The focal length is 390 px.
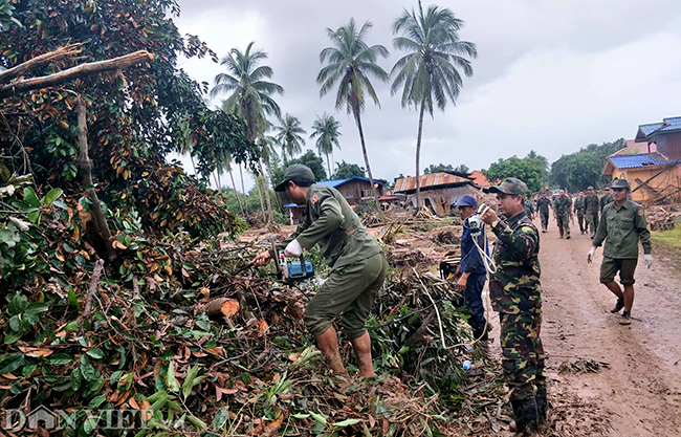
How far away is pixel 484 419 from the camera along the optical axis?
323 cm

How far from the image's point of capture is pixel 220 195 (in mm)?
5855

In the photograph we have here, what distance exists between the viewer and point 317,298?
2.95m

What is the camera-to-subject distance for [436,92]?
2531 cm

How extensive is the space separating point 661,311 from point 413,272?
3.81m

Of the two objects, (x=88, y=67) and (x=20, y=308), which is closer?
(x=20, y=308)

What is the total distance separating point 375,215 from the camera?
23.1 meters

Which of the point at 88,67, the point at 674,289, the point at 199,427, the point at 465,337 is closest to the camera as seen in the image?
the point at 199,427

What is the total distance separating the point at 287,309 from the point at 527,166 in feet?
134

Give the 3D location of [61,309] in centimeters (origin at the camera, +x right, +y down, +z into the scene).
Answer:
(-176, 57, 249)

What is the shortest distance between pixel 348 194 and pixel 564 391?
32.8m

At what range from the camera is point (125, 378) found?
6.88ft

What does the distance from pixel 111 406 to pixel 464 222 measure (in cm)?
398

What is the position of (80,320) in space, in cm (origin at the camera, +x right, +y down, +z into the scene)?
(-153, 60, 233)

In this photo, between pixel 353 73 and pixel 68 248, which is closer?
pixel 68 248

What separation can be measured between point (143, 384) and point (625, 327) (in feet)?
18.1

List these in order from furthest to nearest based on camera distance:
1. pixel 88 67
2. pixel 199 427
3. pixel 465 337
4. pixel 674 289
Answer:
pixel 674 289
pixel 465 337
pixel 88 67
pixel 199 427

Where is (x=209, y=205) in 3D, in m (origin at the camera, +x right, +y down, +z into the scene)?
(-1.84, -0.18, 5.54)

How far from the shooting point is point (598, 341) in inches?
183

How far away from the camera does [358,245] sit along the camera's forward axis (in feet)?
10.0

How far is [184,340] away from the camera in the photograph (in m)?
2.49

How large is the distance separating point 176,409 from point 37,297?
1163mm
